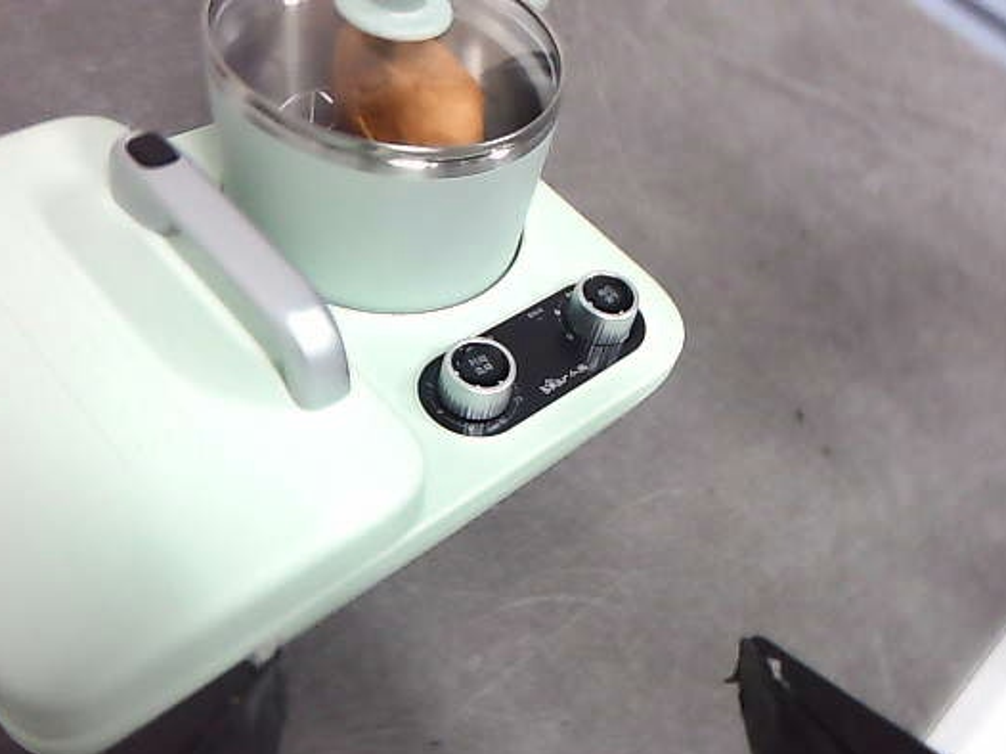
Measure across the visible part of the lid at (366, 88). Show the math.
True size ~ 14.8 cm
Endpoints: (215, 88), (559, 88)
Apparent size = 559 - 215 = 344 px
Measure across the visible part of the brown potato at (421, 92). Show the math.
True size ~ 7.3 cm
Endpoints: (334, 78), (483, 103)
Apparent size = sqrt((483 - 334)**2 + (103 - 78)**2) = 151 px
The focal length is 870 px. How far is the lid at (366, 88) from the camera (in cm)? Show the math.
Distance from the camera = focal length * true size / apparent size = 870 * 14.8 / 344 = 37.4 cm
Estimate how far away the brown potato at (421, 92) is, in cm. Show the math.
Distance from the camera = focal length * true size / apparent size = 870 * 7.3 / 151 = 42.1 cm
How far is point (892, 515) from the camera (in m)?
0.483
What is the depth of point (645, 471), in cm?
46.3
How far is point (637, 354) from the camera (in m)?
0.430
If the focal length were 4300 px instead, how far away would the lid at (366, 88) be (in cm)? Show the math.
Distance from the camera = focal length * true size / apparent size = 4300 * 14.8 / 344 = 185.0 cm
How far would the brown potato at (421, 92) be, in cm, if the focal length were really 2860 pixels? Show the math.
Distance from the camera = focal length * true size / apparent size = 2860 * 7.3 / 151 = 138.3 cm
